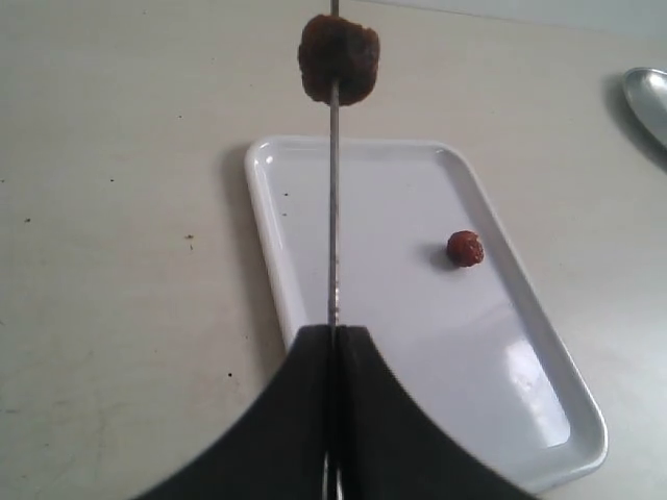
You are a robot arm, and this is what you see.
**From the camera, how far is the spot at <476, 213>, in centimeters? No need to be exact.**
40 cm

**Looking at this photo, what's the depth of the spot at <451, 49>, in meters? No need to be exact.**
0.54 m

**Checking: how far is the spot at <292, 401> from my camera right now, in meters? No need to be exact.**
0.08 m

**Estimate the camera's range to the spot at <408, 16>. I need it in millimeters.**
550 mm

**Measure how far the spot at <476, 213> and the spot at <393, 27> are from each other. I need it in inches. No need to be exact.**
9 in

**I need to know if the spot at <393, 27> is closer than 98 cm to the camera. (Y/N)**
Y

